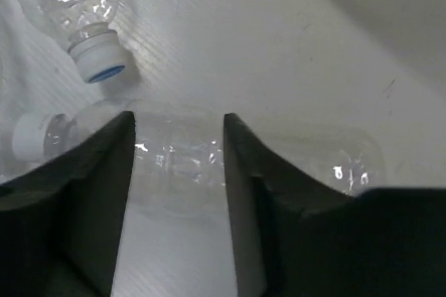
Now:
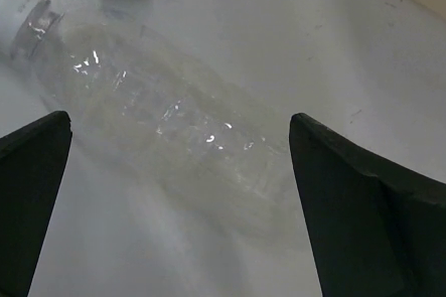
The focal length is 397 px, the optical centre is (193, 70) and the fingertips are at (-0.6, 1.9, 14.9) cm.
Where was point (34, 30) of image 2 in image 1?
[54, 138]
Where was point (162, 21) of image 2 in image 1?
[161, 91]
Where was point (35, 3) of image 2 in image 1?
[50, 119]
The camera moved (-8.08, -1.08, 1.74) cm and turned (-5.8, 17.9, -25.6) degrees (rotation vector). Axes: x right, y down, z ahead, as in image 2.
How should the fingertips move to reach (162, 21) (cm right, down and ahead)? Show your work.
Match in image 1: (161, 91)
Lens distortion: small
With the camera's turn undone = (161, 91) rotated by (5.8, -17.9, 25.6) degrees = (35, 6)
Shift in x = 35 - 162 = -127 px
Pixels from centre = 35 - 193 = -158 px
Depth = (focal length * move right - pixels from centre * move ahead) / shift = (397 * (-8.08) - (-158) * 1.74) / (-127) = (-3207.76 - (-274.92)) / (-127) = -2932.84 / (-127) = 23.1 cm
Right of the camera = (x - centre x) * depth / focal length = (162 - 193) * 23.1 / 397 = -1.8 cm
Down from the camera = (y - centre y) * depth / focal length = (21 - 70) * 23.1 / 397 = -2.9 cm
From the fingertips = (right, down, depth) - fingertips = (-1.8, -2.9, 23.1) - (-0.6, 1.9, 14.9) = (-1.2, -4.8, 8.2) cm
Between the fingers? no
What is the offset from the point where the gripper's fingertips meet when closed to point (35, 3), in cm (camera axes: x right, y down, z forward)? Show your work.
Match in image 1: (50, 119)
Lens distortion: small
With the camera's turn undone = (50, 119) rotated by (5.8, -17.9, 25.6) degrees = (-109, -25)
Shift in x = -109 - 35 = -144 px
Pixels from centre = -109 - 193 = -302 px
Depth = (focal length * move right - pixels from centre * move ahead) / shift = (397 * (-8.08) - (-302) * 1.74) / (-144) = (-3207.76 - (-525.48)) / (-144) = -2682.28 / (-144) = 18.6 cm
Right of the camera = (x - centre x) * depth / focal length = (35 - 193) * 18.6 / 397 = -7.4 cm
Down from the camera = (y - centre y) * depth / focal length = (3 - 70) * 18.6 / 397 = -3.1 cm
From the fingertips = (right, down, depth) - fingertips = (-7.4, -3.1, 18.6) - (-0.6, 1.9, 14.9) = (-6.8, -5.0, 3.7) cm
Between the fingers? no
